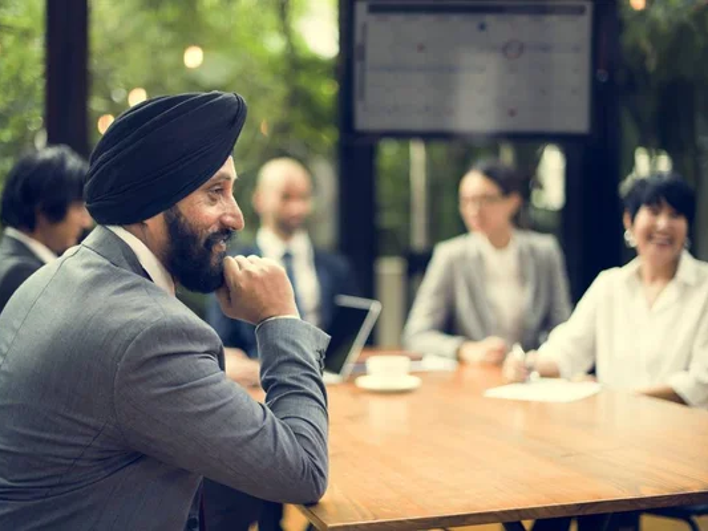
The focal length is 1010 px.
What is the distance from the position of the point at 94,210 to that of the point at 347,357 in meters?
1.56

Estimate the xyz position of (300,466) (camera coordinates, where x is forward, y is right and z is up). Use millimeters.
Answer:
(1696, -90, -339)

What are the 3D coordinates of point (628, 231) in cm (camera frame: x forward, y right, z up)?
(327, 89, 11)

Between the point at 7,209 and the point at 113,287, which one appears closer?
the point at 113,287

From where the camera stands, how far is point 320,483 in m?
1.74

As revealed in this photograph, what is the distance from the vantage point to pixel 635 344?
3.23m

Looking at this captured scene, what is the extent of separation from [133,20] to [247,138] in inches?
33.0

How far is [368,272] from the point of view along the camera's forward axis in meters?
4.86

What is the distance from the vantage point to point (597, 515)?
7.40 feet

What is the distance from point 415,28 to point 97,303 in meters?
2.89

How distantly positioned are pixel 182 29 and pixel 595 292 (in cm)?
242

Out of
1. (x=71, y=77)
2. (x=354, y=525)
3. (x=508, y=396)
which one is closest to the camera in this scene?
(x=354, y=525)

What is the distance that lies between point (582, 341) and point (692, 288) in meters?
0.41

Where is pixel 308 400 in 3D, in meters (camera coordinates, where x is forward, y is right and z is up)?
(1.80, -0.08, -0.24)

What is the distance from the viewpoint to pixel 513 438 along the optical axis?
231 cm

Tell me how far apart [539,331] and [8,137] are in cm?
233

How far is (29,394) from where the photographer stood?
1.65 meters

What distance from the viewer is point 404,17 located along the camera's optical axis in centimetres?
425

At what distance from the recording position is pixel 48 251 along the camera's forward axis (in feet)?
10.3

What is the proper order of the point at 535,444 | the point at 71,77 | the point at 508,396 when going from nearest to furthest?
the point at 535,444, the point at 508,396, the point at 71,77

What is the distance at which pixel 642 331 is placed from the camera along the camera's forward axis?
3210mm

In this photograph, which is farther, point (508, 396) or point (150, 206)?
point (508, 396)

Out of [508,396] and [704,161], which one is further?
[704,161]
